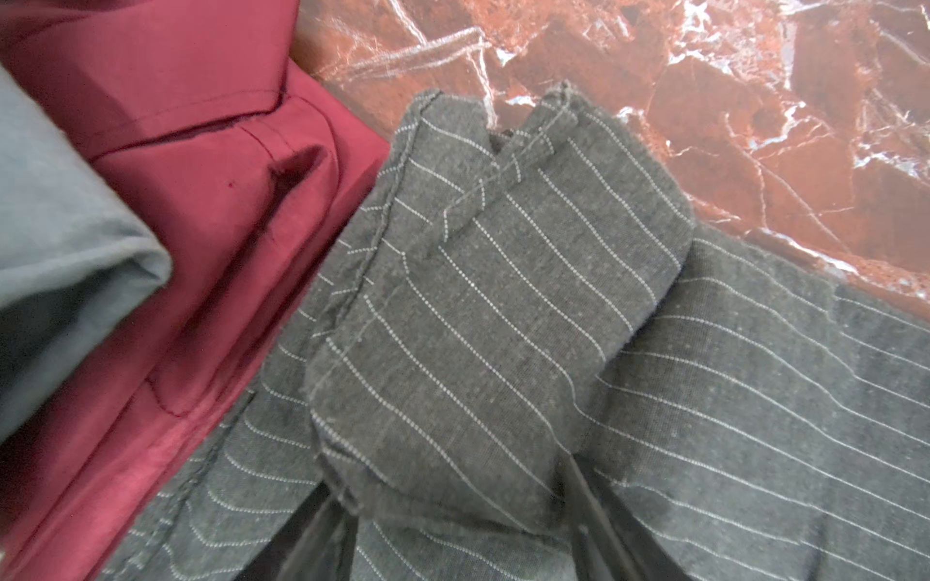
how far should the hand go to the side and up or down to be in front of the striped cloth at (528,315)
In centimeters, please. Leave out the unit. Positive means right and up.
1.9, 4.1
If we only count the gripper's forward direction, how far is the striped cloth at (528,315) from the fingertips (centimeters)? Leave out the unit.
1.6
